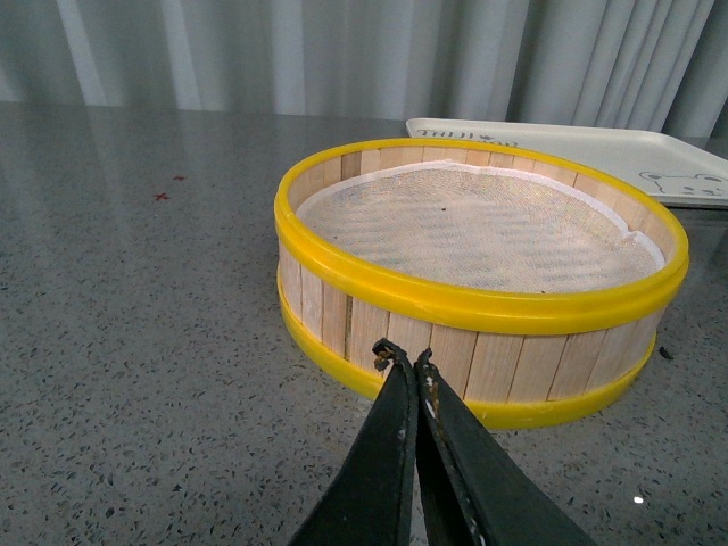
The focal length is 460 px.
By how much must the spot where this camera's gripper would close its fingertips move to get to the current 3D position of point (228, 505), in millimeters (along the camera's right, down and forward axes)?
(-57, 58, 57)

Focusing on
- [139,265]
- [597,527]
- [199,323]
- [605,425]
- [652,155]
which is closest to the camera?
[597,527]

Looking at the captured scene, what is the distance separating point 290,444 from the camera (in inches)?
7.20

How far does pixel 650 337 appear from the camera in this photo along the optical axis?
208 mm

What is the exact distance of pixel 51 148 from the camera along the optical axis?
0.508 metres

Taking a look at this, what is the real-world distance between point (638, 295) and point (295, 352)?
0.156m

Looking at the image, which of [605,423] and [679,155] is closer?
[605,423]

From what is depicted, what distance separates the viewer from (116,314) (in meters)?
0.251

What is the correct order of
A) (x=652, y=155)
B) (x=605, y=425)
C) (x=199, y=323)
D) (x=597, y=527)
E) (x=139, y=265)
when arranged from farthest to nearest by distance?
(x=652, y=155), (x=139, y=265), (x=199, y=323), (x=605, y=425), (x=597, y=527)

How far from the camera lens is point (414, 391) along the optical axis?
85 mm

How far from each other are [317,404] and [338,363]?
0.020m

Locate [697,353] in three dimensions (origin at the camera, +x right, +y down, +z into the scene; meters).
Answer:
(0.185, 0.041, 0.248)

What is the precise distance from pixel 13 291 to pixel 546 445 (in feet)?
0.985

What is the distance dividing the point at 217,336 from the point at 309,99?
547 mm

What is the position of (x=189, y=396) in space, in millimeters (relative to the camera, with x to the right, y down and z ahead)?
(-78, 52, 201)

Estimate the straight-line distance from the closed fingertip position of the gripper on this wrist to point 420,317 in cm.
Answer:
7.2

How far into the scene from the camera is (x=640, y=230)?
0.866 feet

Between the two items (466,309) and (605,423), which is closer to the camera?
(466,309)

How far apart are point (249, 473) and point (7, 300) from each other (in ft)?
0.633

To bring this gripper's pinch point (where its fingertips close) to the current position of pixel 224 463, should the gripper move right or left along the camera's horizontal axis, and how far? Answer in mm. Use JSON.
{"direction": "left", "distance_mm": 62}

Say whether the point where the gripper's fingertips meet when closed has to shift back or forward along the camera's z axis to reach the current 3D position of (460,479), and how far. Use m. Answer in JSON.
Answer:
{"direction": "back", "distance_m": 0.036}

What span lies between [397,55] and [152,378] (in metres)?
0.601

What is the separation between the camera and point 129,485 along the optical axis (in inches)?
6.44

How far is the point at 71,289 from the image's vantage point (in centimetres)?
27.0

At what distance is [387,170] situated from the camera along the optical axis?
13.47 inches

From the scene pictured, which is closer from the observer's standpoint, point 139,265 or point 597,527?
point 597,527

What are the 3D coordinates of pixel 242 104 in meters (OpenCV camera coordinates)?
(-0.192, -0.279, 0.718)
